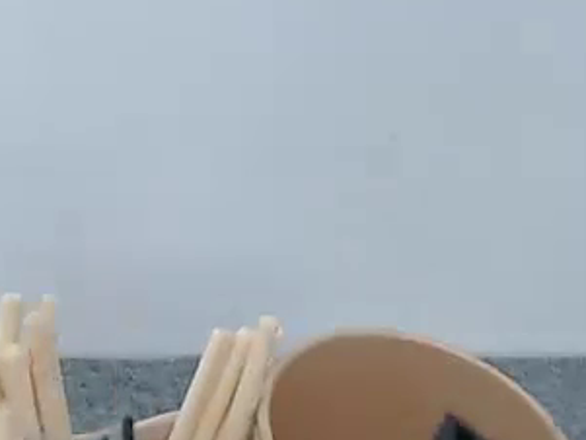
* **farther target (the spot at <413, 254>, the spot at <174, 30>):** spot at <413, 254>
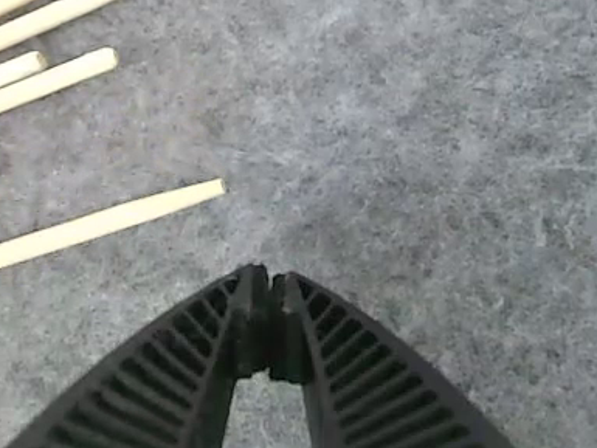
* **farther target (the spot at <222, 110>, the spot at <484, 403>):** spot at <222, 110>
